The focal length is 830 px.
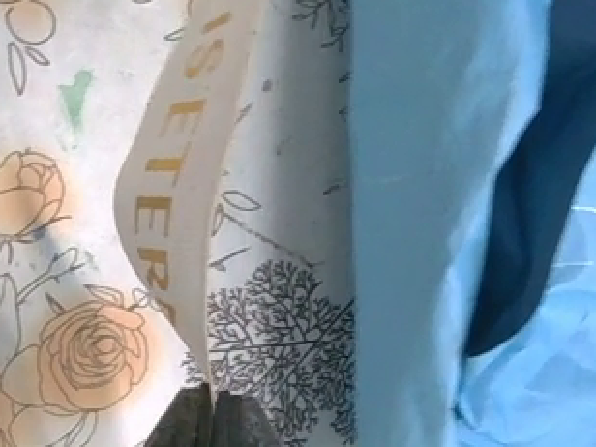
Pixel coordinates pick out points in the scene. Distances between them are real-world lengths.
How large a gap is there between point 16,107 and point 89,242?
0.107 feet

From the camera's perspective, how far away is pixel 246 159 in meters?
0.200

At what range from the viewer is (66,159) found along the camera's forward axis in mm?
176

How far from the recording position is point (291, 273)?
21.1 centimetres

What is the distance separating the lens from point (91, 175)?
180mm

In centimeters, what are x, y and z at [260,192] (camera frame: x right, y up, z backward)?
(-1.0, 0.7, -20.3)

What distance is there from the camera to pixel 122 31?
0.180m

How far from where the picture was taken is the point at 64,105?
17.5 centimetres

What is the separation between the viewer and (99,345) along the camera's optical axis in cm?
18.5

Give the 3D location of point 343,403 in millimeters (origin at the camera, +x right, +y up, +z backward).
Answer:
(12, -49, -225)

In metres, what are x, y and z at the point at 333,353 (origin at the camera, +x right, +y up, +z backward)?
(0.009, -0.035, -0.221)

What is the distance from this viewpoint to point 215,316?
0.201m

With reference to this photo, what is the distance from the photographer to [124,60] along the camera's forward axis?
0.181 meters
